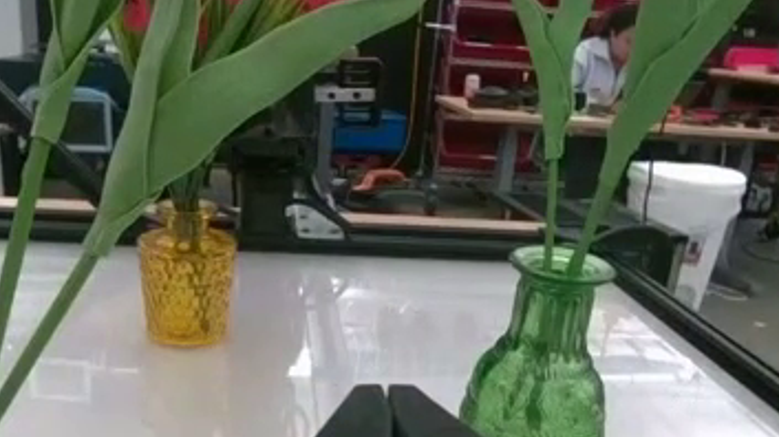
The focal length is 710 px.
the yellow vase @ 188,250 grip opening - 6.6 centimetres
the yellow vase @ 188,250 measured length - 9.7 centimetres
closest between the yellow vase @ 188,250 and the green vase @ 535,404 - The green vase
